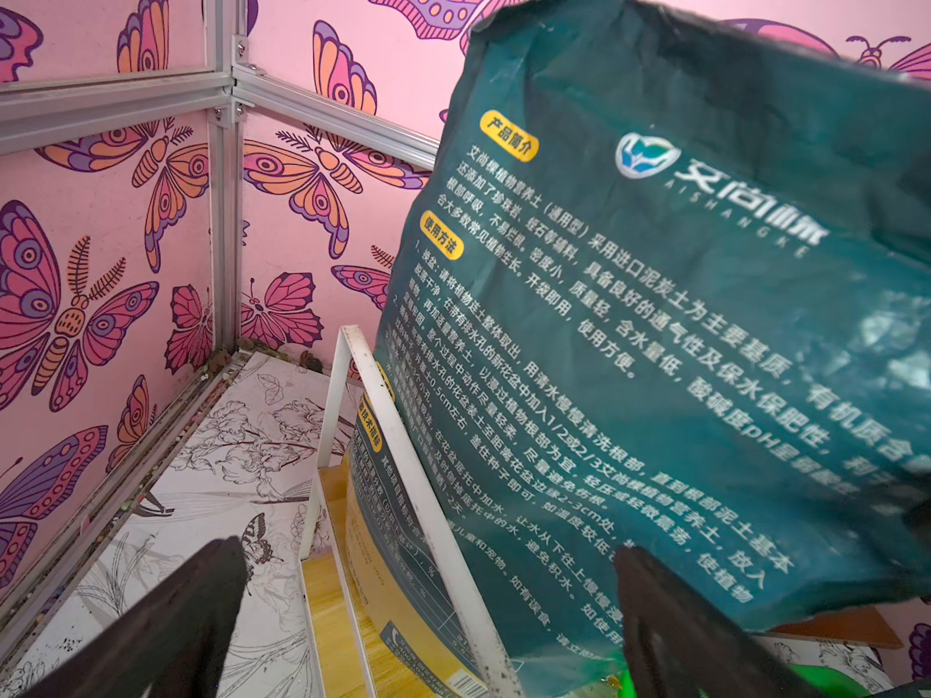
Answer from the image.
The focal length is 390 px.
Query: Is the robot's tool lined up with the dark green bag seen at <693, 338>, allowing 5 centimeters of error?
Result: no
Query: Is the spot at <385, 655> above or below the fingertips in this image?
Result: below
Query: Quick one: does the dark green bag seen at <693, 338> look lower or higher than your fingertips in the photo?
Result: higher
